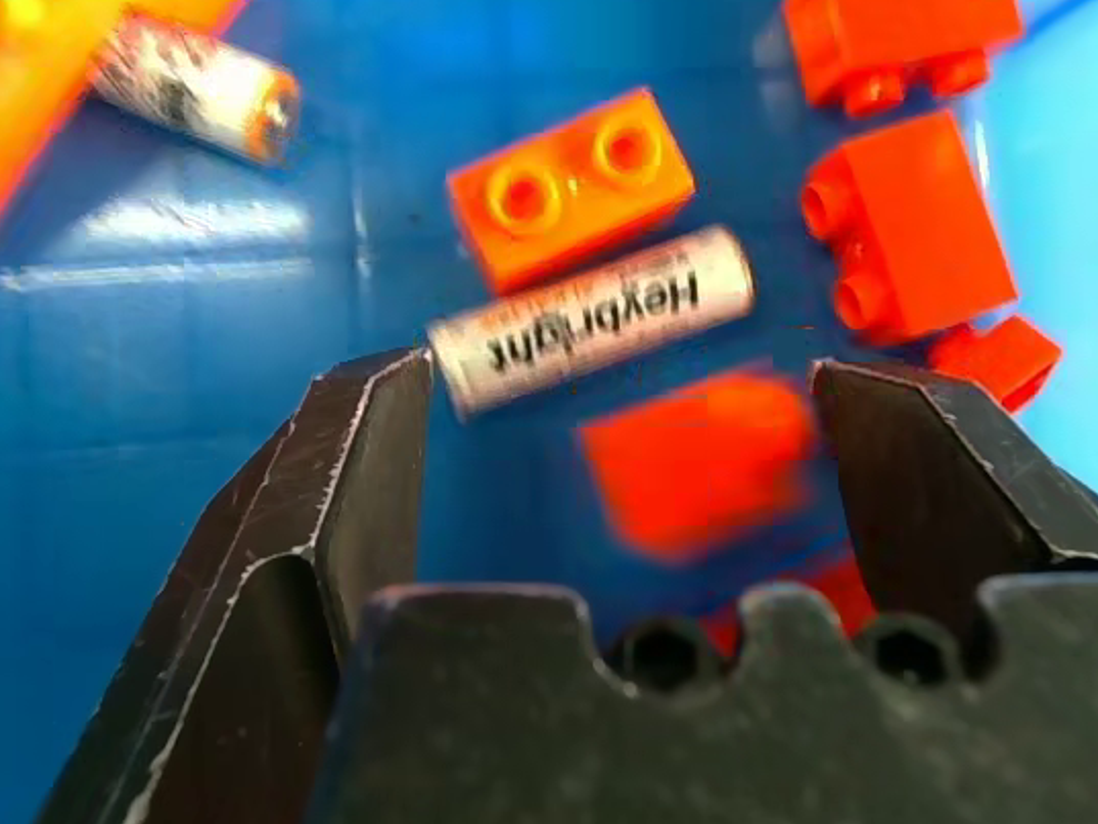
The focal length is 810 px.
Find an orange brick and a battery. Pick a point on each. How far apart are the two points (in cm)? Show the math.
Orange brick: at (571, 187), depth ~ 11.0 cm
Battery: at (589, 319), depth ~ 11.3 cm
Gap in the image plane ~ 1.8 cm
Depth gap = 11.3 - 11.0 = 0.3 cm
Straight-line distance = sqrt(gap in the image plane**2 + depth gap**2) = sqrt(1.8**2 + 0.3**2) = 1.8 cm
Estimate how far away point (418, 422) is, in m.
0.107
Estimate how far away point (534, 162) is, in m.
0.110
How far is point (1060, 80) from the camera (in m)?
0.136
